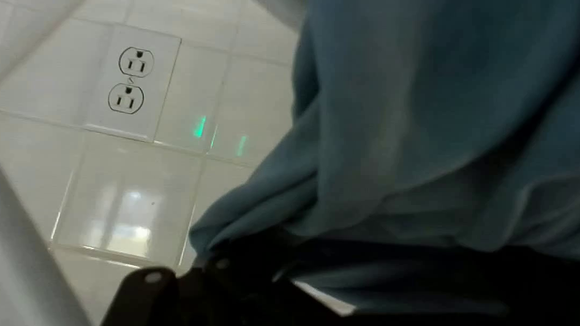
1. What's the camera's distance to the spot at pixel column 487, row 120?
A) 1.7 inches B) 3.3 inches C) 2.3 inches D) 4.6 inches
B) 3.3 inches
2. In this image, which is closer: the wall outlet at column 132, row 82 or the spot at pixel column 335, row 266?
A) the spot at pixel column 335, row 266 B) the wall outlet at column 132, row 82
A) the spot at pixel column 335, row 266
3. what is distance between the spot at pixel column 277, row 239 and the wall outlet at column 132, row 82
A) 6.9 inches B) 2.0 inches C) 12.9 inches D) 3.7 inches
C) 12.9 inches
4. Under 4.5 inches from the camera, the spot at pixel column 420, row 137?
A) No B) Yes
B) Yes
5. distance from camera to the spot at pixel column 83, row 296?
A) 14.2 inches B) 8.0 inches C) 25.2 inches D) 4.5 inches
A) 14.2 inches
